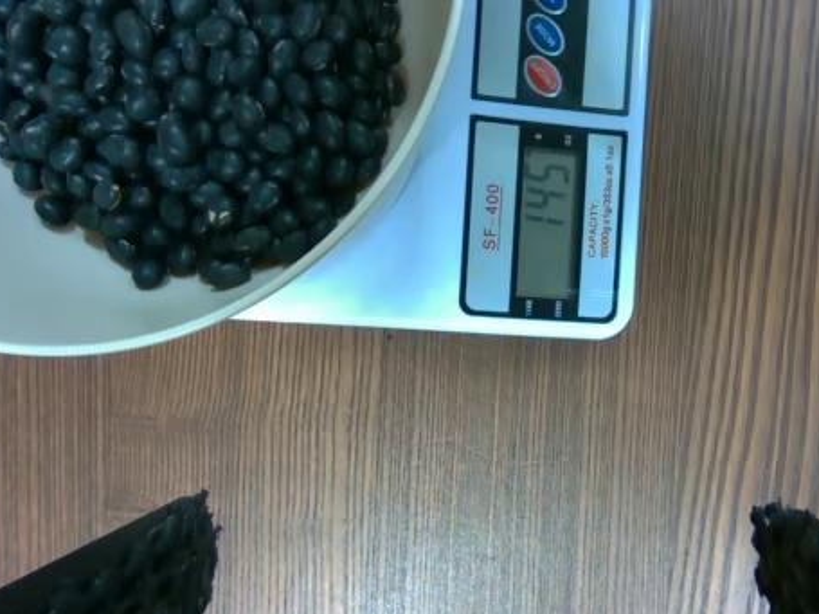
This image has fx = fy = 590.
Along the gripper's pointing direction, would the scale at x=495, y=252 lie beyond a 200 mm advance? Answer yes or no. No
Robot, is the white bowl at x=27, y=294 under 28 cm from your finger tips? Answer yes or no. Yes
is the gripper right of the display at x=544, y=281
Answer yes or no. No
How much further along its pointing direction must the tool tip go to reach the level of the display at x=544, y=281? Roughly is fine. 0.12 m
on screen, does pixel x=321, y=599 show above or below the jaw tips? Below
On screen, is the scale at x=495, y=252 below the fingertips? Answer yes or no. No
